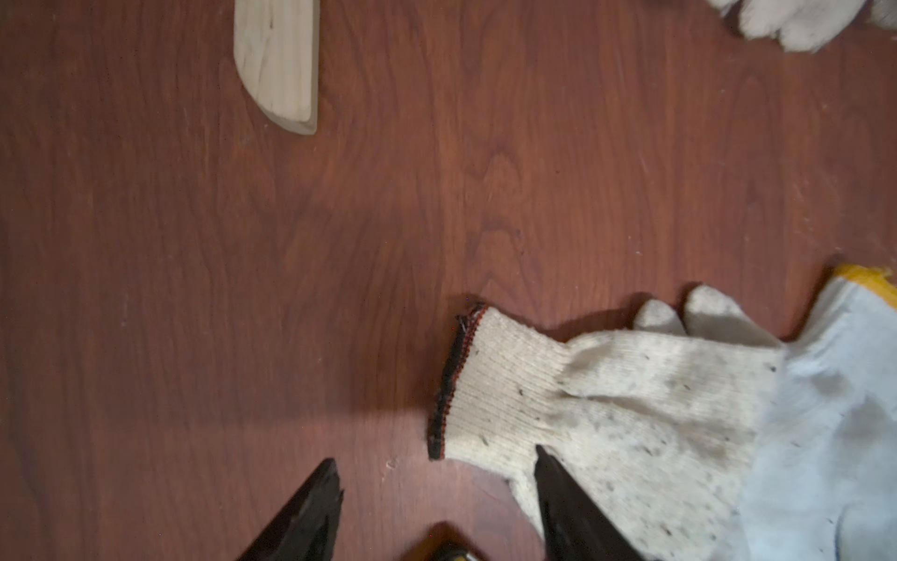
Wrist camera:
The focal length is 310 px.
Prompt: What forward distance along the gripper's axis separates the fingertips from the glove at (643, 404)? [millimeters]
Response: 47

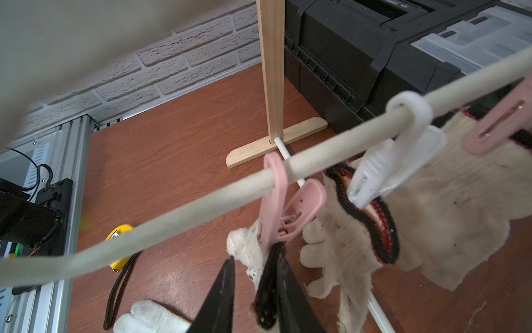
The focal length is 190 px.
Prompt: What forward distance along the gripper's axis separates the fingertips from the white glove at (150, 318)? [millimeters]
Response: 78

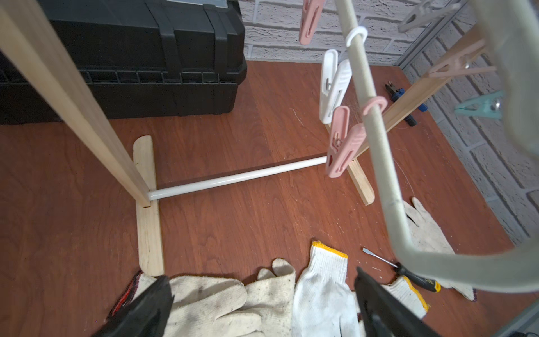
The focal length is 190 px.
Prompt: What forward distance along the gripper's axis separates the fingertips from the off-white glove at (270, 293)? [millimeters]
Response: 122

